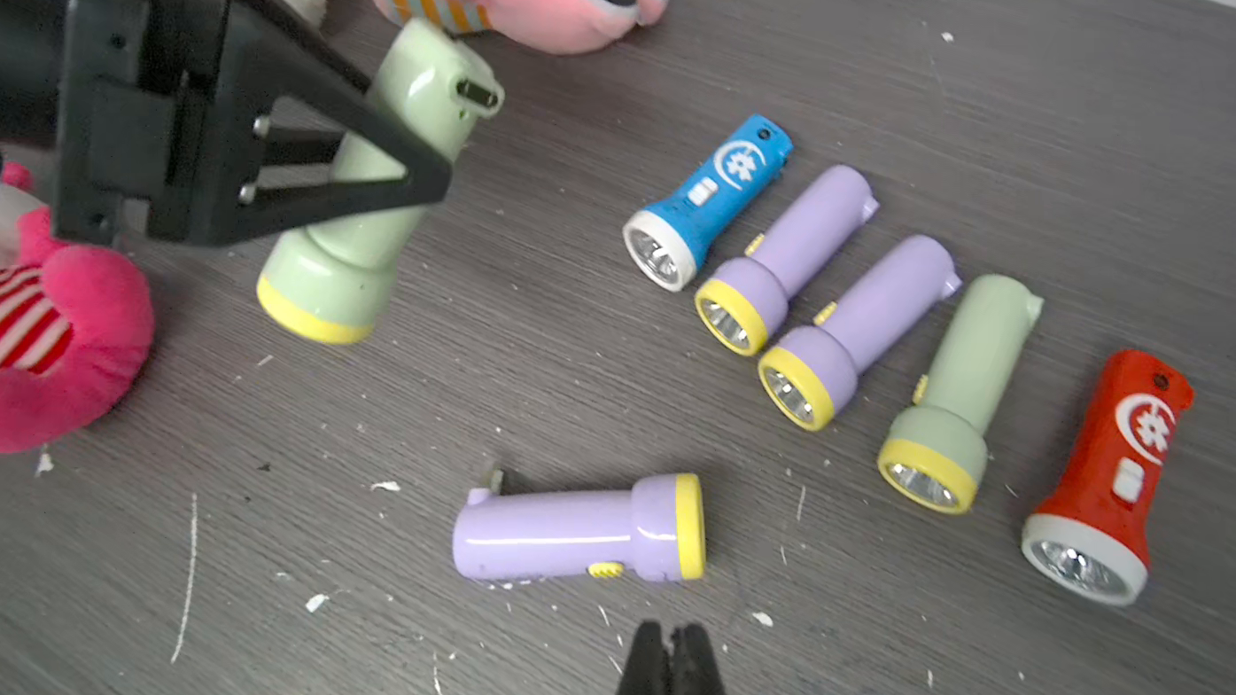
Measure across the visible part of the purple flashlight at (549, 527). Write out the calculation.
Real size ≈ 11.9 cm
Opposite edges: (454, 527), (703, 527)
Size in pixels = 703 − 454 = 249 px
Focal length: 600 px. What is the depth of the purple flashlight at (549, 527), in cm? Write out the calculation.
Distance = focal length × real size / size in pixels = 600 × 11.9 / 249 = 28.7 cm
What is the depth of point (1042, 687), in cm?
27.5
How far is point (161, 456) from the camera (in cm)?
34.3
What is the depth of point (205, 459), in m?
0.341
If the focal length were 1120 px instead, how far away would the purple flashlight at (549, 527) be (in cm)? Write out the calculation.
Distance = focal length × real size / size in pixels = 1120 × 11.9 / 249 = 53.5 cm
